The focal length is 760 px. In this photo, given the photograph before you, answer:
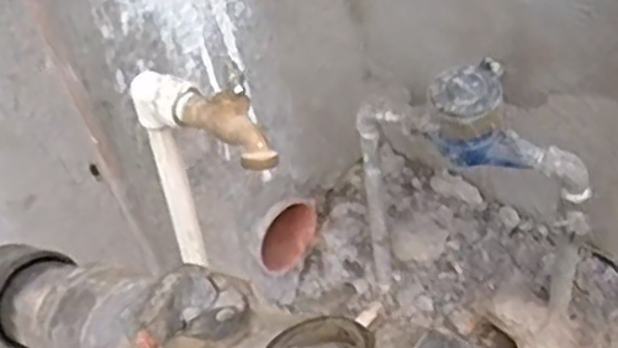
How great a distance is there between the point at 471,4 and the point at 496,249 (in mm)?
342

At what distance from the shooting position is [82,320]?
37.2 centimetres

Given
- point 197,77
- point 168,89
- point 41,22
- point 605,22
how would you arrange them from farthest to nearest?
point 197,77 > point 605,22 > point 41,22 > point 168,89

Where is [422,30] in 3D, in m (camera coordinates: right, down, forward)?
(0.137, -0.172, 0.907)

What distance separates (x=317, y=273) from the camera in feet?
3.562

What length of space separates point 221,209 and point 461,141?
12.39 inches

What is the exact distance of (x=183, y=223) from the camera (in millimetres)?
675

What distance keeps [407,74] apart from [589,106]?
10.21 inches

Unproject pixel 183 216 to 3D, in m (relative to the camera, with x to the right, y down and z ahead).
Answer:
(-0.102, 0.036, 0.672)

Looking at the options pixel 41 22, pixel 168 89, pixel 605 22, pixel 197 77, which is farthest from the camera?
pixel 197 77

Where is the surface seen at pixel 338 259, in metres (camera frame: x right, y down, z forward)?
(0.044, 0.120, 1.068)

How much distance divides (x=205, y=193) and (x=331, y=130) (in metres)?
0.221

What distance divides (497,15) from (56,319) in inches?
23.29

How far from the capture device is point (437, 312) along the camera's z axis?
1.002 m

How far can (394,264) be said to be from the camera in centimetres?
105.5

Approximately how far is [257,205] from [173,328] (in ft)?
2.177

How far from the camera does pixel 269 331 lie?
31.8 cm

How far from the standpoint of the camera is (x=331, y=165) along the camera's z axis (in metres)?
1.057

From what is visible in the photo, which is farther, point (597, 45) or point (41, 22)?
point (597, 45)

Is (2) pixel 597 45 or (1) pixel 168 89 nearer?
(1) pixel 168 89

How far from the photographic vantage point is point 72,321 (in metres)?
0.373

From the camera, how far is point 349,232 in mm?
1072
